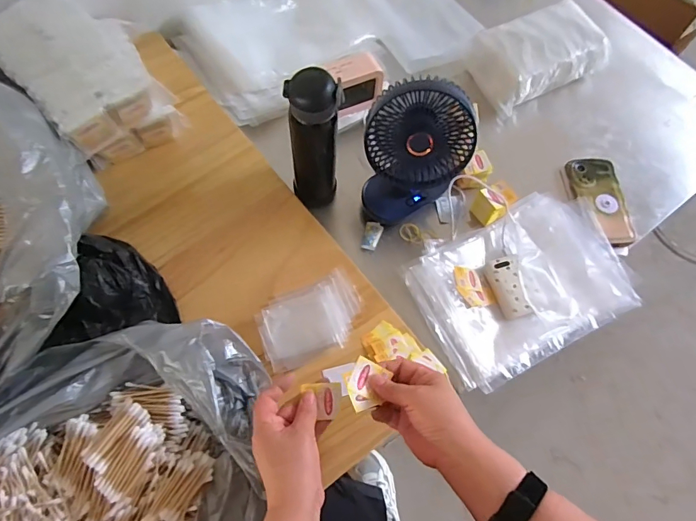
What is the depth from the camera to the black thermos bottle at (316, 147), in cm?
61.0
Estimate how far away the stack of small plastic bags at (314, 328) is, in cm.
57.7
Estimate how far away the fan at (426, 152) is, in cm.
61.8
